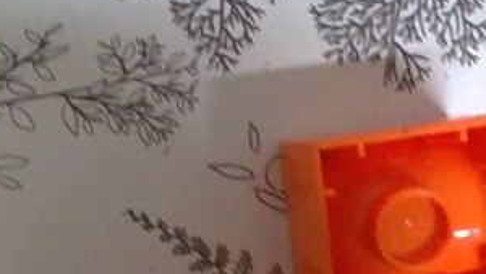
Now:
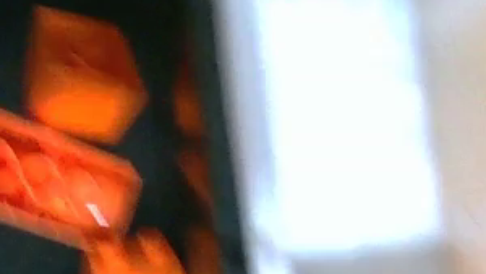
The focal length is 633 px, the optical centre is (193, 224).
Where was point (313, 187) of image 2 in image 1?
out of view
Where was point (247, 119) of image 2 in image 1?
out of view
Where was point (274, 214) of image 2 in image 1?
out of view
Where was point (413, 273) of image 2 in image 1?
out of view
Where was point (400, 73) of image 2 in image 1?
out of view
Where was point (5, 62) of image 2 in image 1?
out of view
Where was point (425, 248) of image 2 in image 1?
out of view
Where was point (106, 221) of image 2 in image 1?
out of view
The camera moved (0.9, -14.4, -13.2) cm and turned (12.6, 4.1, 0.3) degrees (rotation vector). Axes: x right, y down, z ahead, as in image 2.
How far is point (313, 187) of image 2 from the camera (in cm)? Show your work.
Match in image 1: out of view, so can't triangulate
Depth by eye: about 26.4 cm
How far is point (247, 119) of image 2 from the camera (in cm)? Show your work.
Match in image 1: out of view, so can't triangulate
Depth by eye: about 18.1 cm
